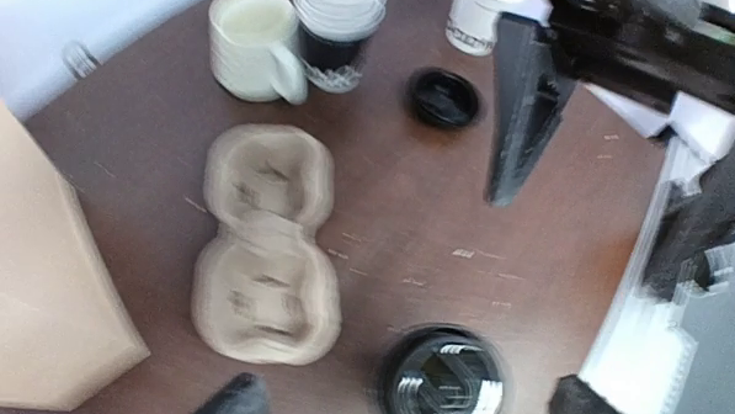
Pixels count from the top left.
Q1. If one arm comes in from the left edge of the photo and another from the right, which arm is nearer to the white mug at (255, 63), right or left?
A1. left

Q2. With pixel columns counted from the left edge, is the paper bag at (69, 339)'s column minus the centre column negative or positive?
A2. negative

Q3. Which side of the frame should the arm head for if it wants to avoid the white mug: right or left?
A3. right

